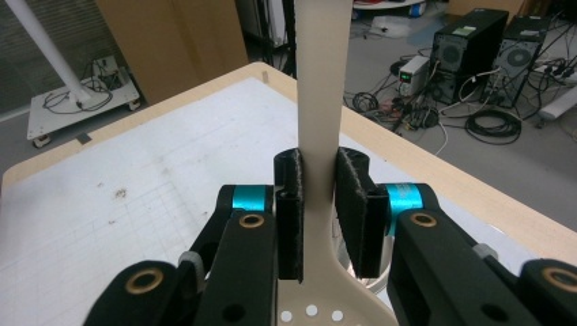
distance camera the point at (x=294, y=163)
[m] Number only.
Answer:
0.096
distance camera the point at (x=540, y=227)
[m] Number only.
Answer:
0.334
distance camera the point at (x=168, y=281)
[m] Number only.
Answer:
0.054
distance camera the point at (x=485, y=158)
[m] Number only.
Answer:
1.265
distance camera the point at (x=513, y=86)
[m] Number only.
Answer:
1.381
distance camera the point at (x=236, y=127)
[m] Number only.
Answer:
0.542
